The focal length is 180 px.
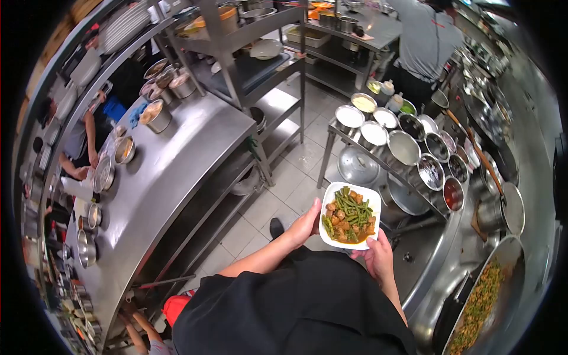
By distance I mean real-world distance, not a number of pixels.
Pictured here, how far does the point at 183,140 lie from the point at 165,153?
11.0cm

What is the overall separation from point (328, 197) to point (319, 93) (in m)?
1.78

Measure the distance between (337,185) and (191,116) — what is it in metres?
0.78

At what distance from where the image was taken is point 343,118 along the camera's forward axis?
72.2 centimetres

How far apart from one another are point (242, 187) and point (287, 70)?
76.2cm

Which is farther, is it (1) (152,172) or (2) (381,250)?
(1) (152,172)

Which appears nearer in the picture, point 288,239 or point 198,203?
point 288,239

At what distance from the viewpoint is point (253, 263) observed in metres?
0.38

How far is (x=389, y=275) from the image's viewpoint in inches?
12.87

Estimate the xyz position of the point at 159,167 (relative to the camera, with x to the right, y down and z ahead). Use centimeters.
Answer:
(-60.9, -5.8, 67.9)

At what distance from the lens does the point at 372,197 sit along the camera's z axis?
424 millimetres

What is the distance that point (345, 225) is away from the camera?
39.2 cm

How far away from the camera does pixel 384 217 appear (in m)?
1.13

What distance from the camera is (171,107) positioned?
83.1 centimetres

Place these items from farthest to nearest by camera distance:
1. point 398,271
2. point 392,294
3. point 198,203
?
point 398,271 > point 198,203 > point 392,294

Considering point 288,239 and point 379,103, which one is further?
point 379,103

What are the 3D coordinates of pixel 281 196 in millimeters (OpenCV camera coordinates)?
(-86, 141, 1552)

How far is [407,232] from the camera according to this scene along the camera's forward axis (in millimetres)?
985

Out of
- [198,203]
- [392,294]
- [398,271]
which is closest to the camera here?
[392,294]

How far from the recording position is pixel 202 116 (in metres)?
0.77

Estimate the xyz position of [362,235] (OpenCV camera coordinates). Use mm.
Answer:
(174, 135, 403)

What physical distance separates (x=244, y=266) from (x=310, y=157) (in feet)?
4.46

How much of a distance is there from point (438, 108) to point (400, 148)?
1.08m
